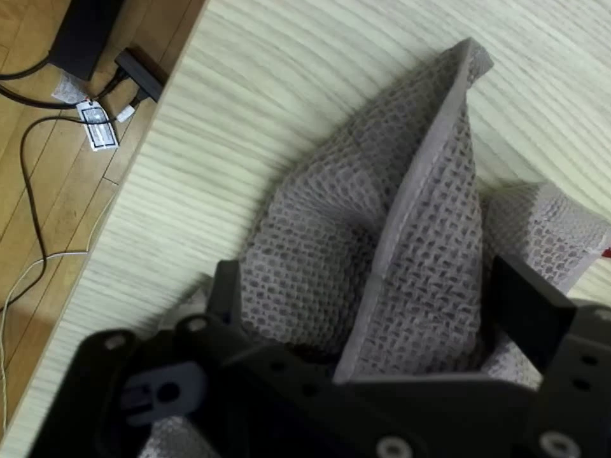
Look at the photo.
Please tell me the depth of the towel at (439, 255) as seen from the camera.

16.1 cm

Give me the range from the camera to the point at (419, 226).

16.1 cm

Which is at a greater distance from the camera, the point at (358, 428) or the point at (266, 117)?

the point at (266, 117)

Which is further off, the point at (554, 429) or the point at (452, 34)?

the point at (452, 34)

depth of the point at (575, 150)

23.1 cm

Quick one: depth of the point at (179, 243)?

20.8 cm

